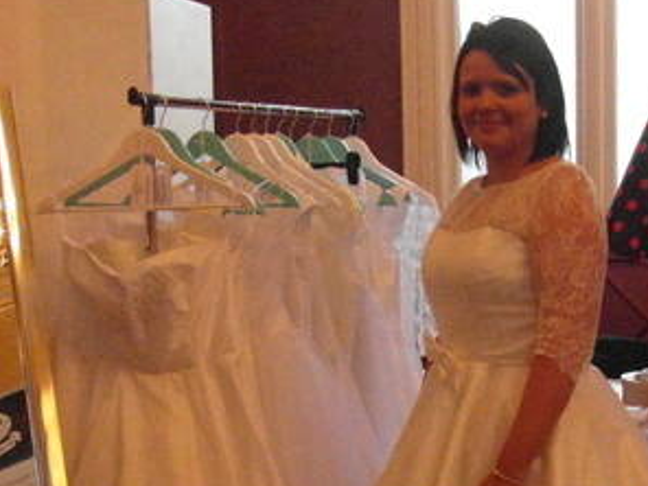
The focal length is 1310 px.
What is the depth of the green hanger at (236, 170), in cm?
244.3
